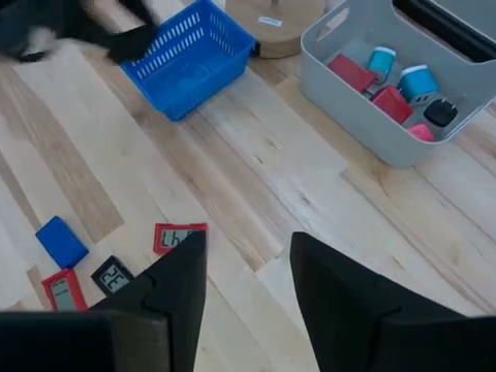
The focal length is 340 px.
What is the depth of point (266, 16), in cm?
46.6
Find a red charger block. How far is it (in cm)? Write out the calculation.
Pixel: (359, 78)
Edges: (333, 60), (369, 84)
Span in the image = √((369 - 333)² + (84 - 60)²) = 43 px
Physical span ≈ 5.5 cm
Depth = focal length · physical span / span in the image = 340 · 5.5 / 43 = 43.5 cm
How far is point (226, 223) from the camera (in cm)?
40.2
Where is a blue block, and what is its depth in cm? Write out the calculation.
Pixel: (65, 248)
Edges: (49, 254), (72, 234)
Span in the image = √((72 - 49)² + (254 - 234)²) = 30 px
Physical span ≈ 3.6 cm
Depth = focal length · physical span / span in the image = 340 · 3.6 / 30 = 40.8 cm
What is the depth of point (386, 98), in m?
0.40
